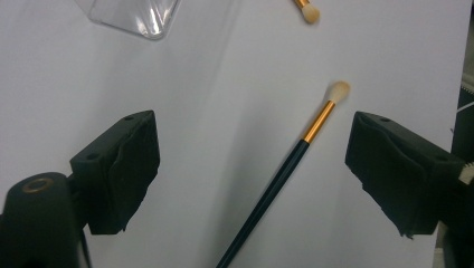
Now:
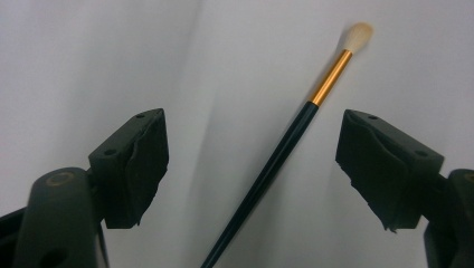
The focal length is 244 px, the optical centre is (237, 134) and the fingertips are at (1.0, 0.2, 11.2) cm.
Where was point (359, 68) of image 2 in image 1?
[341, 115]
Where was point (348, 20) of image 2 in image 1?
[331, 78]
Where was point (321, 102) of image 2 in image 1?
[311, 140]
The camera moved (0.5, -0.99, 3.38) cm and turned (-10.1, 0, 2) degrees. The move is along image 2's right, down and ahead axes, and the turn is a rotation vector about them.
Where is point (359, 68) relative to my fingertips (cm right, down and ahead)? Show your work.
Match in image 1: (341, 115)
Lens distortion: small
With the camera's turn undone = (341, 115) rotated by (10.1, 0, -2) degrees = (343, 67)
Shift in x = 343 - 359 = -16 px
Pixels from centre = 343 - 237 = 106 px
Depth = (focal length × move right - pixels from centre × move ahead) / shift = (244 × 0.5 - 106 × 3.38) / (-16) = (122 - 358.28) / (-16) = -236.28 / (-16) = 14.8 cm
Right of the camera = (x - centre x) × depth / focal length = (359 - 237) × 14.8 / 244 = 7.4 cm
Down from the camera = (y - centre y) × depth / focal length = (68 - 134) × 14.8 / 244 = -4.0 cm
From the fingertips = (right, down, depth) - fingertips = (7.4, -4.0, 14.8) - (1.0, 0.2, 11.2) = (6.4, -4.2, 3.6) cm
Between the fingers? no
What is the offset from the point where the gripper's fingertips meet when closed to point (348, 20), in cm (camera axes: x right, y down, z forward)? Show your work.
Match in image 1: (331, 78)
Lens distortion: small
With the camera's turn undone = (331, 78) rotated by (10.1, 0, -2) degrees = (334, 27)
Shift in x = 334 - 348 = -14 px
Pixels from centre = 334 - 237 = 97 px
Depth = (focal length × move right - pixels from centre × move ahead) / shift = (244 × 0.5 - 97 × 3.38) / (-14) = (122 - 327.86) / (-14) = -205.86 / (-14) = 14.7 cm
Right of the camera = (x - centre x) × depth / focal length = (348 - 237) × 14.7 / 244 = 6.7 cm
Down from the camera = (y - centre y) × depth / focal length = (20 - 134) × 14.7 / 244 = -6.9 cm
From the fingertips = (right, down, depth) - fingertips = (6.7, -6.9, 14.7) - (1.0, 0.2, 11.2) = (5.7, -7.1, 3.5) cm
Between the fingers? no
